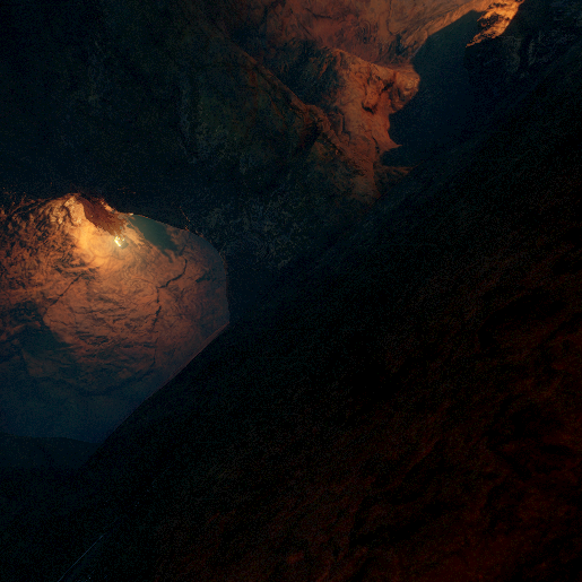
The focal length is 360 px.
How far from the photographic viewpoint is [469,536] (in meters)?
0.55

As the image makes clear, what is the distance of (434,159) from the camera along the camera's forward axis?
15.3ft

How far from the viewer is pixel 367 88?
6.32 meters

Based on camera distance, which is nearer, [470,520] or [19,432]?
[470,520]

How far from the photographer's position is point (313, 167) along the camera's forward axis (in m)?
5.28

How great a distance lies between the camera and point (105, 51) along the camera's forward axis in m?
4.56

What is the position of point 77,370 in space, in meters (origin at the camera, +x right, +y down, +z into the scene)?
(-6.41, 2.37, 10.42)

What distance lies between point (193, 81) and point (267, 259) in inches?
119

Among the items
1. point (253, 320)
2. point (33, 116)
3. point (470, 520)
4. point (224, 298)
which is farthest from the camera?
point (224, 298)

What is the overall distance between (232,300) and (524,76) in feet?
18.8

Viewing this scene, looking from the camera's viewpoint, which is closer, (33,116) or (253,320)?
(253,320)

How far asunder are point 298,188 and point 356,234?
1407 millimetres

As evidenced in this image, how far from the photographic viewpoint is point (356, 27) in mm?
7718

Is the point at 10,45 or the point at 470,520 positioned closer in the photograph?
the point at 470,520

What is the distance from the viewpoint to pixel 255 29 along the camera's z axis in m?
6.37

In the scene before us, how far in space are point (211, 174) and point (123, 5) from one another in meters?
2.29

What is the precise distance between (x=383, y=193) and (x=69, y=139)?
5.27 metres

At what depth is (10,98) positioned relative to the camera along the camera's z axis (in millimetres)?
5049

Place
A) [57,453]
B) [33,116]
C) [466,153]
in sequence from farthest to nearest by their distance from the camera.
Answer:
[33,116] → [57,453] → [466,153]

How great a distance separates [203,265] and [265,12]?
8407 mm

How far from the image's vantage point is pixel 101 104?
17.0ft

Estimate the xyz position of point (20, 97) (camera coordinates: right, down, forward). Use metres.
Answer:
(-3.97, -2.83, 5.15)

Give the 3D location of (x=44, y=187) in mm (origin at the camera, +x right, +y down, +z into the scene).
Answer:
(-5089, -2141, 7228)
